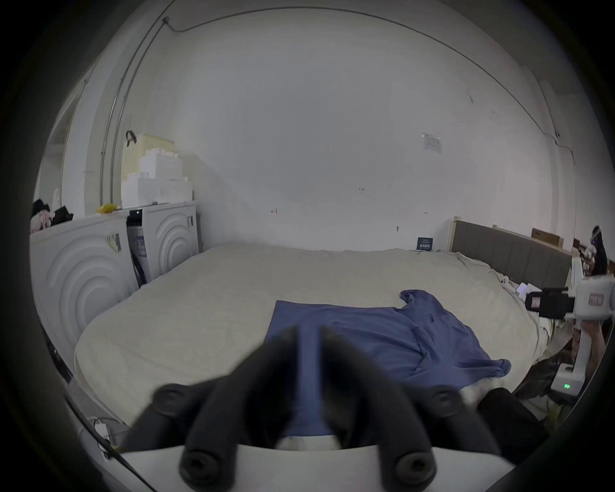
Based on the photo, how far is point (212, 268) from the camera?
2.709 ft

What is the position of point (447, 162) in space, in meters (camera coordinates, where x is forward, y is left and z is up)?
(1.231, -1.280, 0.771)

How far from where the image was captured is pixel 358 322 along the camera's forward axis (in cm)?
50.6

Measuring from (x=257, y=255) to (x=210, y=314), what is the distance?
1.973 feet

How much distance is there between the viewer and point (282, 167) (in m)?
1.244

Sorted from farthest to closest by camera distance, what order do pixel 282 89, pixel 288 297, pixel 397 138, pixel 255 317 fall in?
pixel 397 138
pixel 282 89
pixel 288 297
pixel 255 317

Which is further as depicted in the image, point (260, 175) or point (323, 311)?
point (260, 175)

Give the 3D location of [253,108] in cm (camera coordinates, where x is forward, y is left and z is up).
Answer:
(110.2, 42.1, 106.8)

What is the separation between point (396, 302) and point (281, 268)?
55.7 cm

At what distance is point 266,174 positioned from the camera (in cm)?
125.3

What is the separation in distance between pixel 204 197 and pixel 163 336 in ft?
3.946

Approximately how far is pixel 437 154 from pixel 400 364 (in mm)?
1689

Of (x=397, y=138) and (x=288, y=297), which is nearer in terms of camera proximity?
(x=288, y=297)

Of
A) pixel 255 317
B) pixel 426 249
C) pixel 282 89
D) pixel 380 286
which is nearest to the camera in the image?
pixel 255 317

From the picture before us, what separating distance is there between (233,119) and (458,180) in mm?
2050

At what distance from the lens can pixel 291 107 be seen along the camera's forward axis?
3.656 ft

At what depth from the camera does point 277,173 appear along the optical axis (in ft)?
4.114

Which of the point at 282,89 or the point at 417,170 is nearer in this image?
the point at 282,89

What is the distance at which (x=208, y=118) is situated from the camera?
109.5 centimetres

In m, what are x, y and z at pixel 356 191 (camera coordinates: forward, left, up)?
(1.300, -0.367, 0.420)

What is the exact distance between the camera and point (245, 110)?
1103mm

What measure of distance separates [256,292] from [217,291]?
15.3 centimetres

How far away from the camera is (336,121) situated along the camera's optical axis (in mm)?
1158
